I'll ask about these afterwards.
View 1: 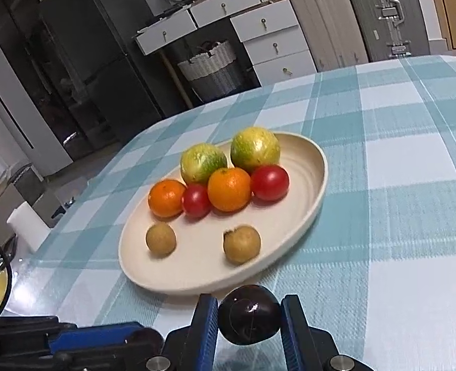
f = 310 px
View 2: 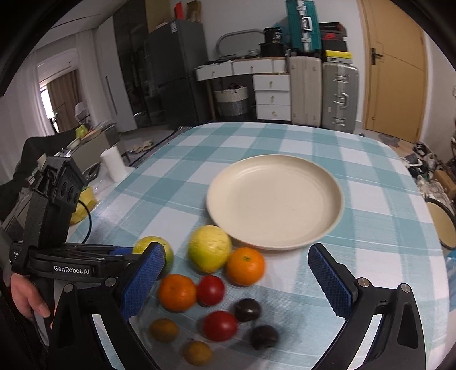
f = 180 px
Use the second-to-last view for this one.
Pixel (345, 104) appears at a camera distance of 34.3 centimetres.
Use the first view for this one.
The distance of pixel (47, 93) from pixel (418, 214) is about 299.0 centimetres.
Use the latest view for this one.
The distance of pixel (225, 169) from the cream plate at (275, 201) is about 11.1 centimetres.
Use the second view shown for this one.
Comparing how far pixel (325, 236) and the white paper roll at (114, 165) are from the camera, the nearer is pixel (325, 236).
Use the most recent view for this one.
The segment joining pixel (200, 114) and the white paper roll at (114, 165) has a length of 166.8 centimetres.
